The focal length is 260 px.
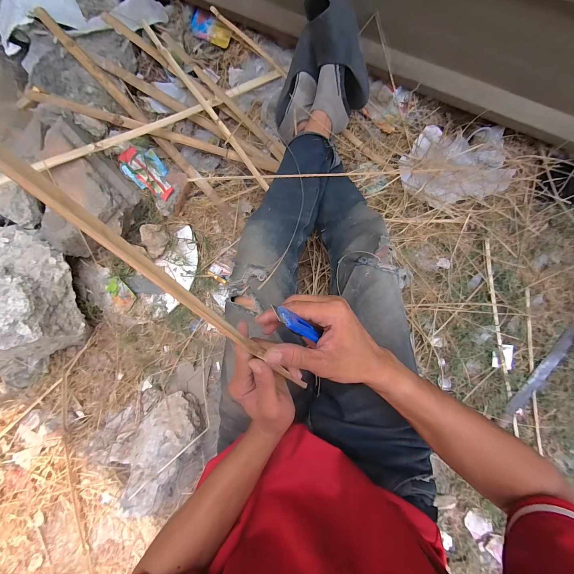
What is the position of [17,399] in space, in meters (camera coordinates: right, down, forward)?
(-0.794, 0.330, 0.777)

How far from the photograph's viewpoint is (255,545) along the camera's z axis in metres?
0.32

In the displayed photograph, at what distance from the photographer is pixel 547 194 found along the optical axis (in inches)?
27.70

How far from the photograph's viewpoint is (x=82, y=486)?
2.472 ft

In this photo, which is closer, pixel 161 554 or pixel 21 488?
pixel 161 554

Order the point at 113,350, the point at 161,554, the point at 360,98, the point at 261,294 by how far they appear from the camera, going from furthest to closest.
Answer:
the point at 113,350 → the point at 360,98 → the point at 261,294 → the point at 161,554

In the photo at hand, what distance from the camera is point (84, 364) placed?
0.78 metres

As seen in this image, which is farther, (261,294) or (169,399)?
(169,399)

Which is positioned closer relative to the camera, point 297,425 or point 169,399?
point 297,425

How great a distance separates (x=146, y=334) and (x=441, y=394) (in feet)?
2.51

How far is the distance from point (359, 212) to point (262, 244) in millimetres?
235

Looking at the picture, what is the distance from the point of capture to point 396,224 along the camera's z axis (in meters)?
0.73

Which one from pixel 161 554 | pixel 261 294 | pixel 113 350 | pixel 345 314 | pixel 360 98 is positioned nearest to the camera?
pixel 345 314

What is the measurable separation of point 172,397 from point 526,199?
1.11 meters

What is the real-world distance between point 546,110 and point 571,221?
0.28m

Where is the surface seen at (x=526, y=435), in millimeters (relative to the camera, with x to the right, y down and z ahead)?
(610, 379, 672)

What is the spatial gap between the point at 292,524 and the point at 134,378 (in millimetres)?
657

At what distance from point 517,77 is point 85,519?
1.62 m

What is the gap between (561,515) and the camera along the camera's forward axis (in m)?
0.25

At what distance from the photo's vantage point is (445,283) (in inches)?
28.03

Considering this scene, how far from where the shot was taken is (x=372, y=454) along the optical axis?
395mm

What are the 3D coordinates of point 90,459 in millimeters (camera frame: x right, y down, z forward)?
(-555, 487, 747)

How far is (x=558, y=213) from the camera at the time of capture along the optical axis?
0.69 meters
